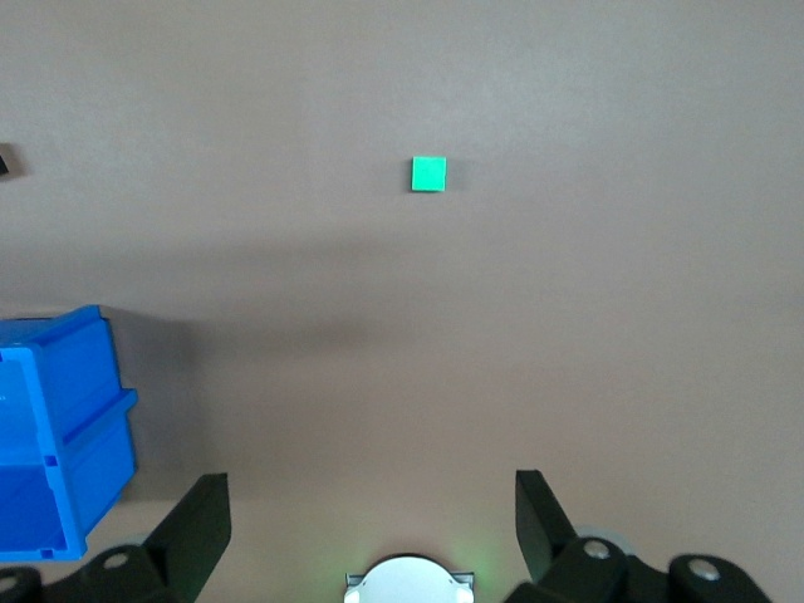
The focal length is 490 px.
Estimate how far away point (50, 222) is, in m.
0.579
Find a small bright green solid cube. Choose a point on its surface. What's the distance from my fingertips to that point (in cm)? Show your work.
Where the fingertips would meet: at (373, 480), depth ≈ 16.4 cm
Small bright green solid cube: at (429, 170), depth ≈ 52.9 cm
Forward = object depth − fingertip depth = 52.9 − 16.4 = 36.5 cm
Right of the fingertips ≈ 3.7 cm
Down from the fingertips ≈ -20.5 cm
Distance = √(forward² + right² + down²) = √(36.5² + 3.7² + (-20.5)²) = 42.0 cm
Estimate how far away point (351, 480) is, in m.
0.670
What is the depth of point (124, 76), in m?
0.531
